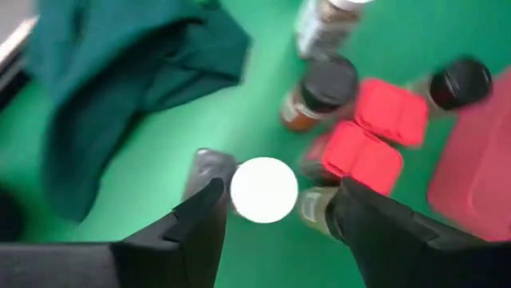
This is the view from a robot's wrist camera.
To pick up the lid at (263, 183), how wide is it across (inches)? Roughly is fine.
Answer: 2 inches.
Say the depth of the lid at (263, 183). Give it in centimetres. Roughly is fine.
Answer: 18 centimetres.
